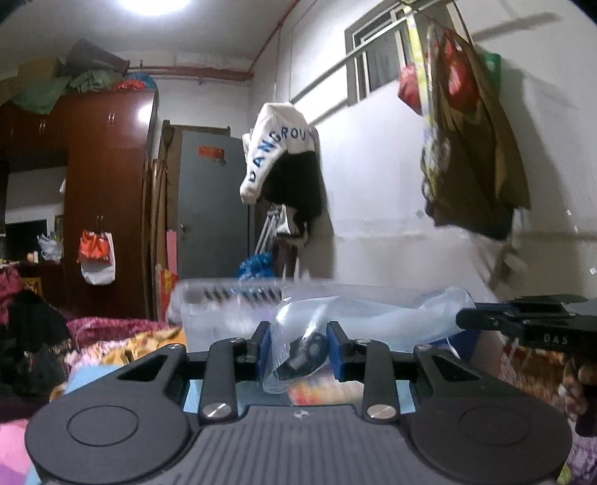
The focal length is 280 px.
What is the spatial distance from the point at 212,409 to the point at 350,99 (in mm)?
1536

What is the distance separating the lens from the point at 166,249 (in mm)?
2542

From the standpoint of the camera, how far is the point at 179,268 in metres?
2.556

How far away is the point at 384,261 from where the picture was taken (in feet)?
3.672

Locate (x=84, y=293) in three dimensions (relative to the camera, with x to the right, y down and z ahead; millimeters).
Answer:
(-1862, 255, 1887)

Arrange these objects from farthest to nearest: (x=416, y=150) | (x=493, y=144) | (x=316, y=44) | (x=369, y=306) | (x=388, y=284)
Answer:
(x=316, y=44) > (x=388, y=284) > (x=416, y=150) > (x=493, y=144) > (x=369, y=306)

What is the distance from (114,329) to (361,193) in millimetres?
1294

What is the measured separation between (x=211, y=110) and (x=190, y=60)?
71.7cm

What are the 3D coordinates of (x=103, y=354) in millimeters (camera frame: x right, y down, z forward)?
(-765, 355, 851)

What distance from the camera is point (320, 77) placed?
120.1 cm

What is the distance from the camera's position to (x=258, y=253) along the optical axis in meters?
2.102

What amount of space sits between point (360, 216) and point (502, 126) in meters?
0.801

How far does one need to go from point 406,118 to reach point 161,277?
232.3cm

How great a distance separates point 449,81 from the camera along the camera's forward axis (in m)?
0.570

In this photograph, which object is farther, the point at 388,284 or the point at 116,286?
the point at 116,286

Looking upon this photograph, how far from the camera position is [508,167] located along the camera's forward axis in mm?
474

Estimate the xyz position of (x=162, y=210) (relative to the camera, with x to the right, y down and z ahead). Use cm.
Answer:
(-134.2, -53.5, 247.0)

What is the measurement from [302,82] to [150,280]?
213.7 centimetres

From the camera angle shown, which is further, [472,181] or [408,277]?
[408,277]

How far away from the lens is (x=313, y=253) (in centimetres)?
164.9

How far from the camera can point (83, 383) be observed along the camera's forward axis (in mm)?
282

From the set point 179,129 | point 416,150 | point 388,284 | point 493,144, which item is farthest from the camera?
point 179,129

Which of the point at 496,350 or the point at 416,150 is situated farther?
the point at 416,150
